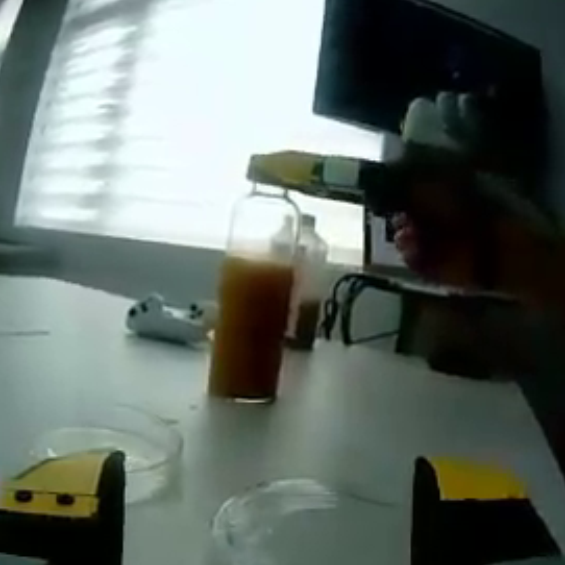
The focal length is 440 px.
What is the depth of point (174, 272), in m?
1.555
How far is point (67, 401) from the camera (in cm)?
33.0
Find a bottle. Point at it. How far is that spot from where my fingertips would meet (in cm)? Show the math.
Where the fingertips would meet: at (246, 445), depth ≈ 12.4 cm
Bottle: at (261, 257), depth ≈ 39.6 cm
Forward = object depth − fingertip depth = 39.6 − 12.4 = 27.2 cm
Right of the fingertips ≈ 0.8 cm
Down from the fingertips ≈ -6.6 cm
Straight-line distance = √(forward² + right² + down²) = √(27.2² + 0.8² + (-6.6)²) = 28.0 cm
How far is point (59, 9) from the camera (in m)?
2.110
